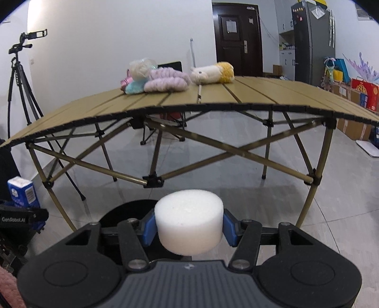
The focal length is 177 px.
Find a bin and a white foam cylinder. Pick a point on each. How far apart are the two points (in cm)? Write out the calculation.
Bin: pixel (129, 212), depth: about 40.2 cm
White foam cylinder: pixel (189, 222), depth: about 10.3 cm
Difference across the image: about 16.3 cm
Depth difference = 40.2 - 10.3 = 29.9 cm
Distance = sqrt(difference across the image^2 + depth difference^2) = sqrt(16.3^2 + 29.9^2) = 34.1 cm
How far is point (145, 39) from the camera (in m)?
1.448
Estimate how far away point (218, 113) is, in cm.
181.6
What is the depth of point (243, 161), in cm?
100.2
